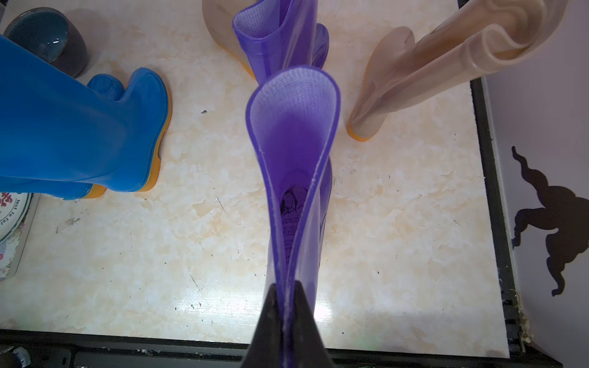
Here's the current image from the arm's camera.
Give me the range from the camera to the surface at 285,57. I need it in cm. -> Approximately 19.9 centimeters.
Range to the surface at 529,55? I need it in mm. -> Approximately 165 millimeters.
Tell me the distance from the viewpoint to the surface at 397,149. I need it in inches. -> Approximately 16.7 inches.
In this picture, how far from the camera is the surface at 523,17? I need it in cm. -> Approximately 18.8 centimeters.
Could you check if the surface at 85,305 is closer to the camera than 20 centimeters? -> No.
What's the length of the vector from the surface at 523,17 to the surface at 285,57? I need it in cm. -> Approximately 21.9 centimeters.
